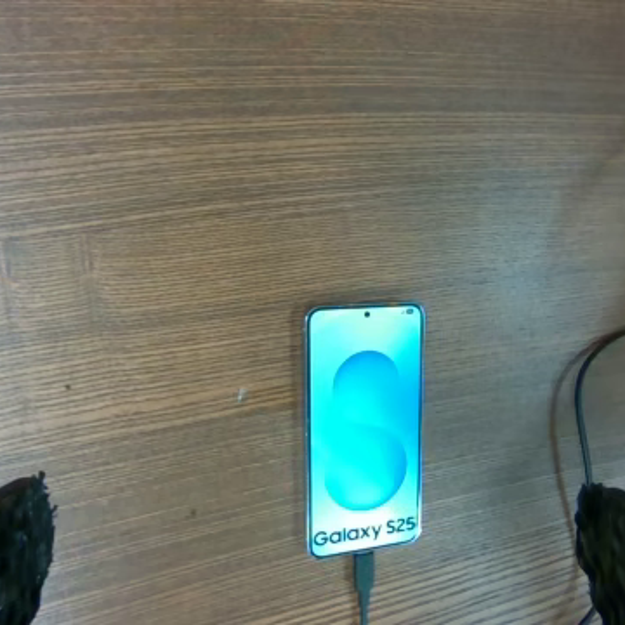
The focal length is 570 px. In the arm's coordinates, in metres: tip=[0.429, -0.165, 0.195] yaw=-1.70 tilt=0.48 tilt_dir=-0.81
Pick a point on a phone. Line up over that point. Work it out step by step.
Phone: pixel (365, 339)
Where the gripper would land: (198, 343)
Error right in the image ~ 0.090 m
Error up in the image ~ 0.001 m
Image right, in the arm's axes = (cos(yaw), sin(yaw)) = (cos(-1.70), sin(-1.70)) = (-0.129, -0.992)
Image up, in the arm's axes = (-sin(yaw), cos(yaw)) = (0.992, -0.129)
Move = error right * image right + error up * image up = 0.090 * (-0.129, -0.992) + 0.001 * (0.992, -0.129) = (-0.011, -0.089) m
Target = tip + move = (0.429, -0.165) + (-0.011, -0.089) = (0.418, -0.254) m
Length of the move = sqrt((-0.011)**2 + (-0.089)**2) = 0.090 m
Lined up before the move (within 0.02 m)? 0.090 >= 0.02, so no
